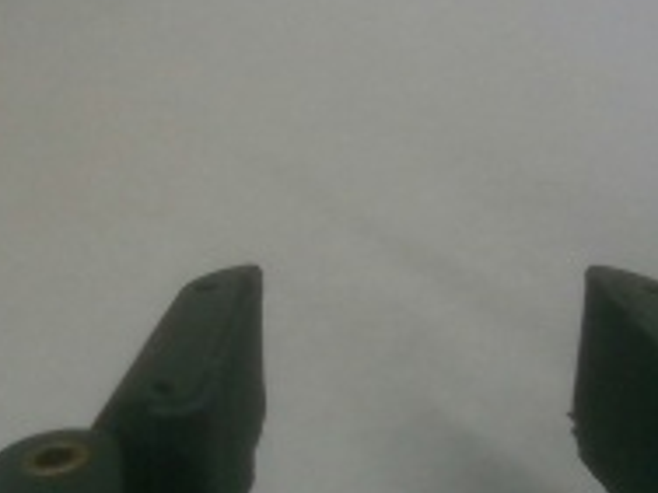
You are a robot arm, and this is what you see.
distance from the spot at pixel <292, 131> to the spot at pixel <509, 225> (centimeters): 6
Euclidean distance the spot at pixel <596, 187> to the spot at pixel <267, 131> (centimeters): 8
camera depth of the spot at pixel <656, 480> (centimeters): 8
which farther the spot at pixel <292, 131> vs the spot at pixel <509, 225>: spot at pixel <292, 131>
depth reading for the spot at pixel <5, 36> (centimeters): 24
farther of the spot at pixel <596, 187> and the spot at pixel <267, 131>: spot at pixel <267, 131>
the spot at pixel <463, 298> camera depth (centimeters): 16
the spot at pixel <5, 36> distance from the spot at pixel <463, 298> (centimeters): 17
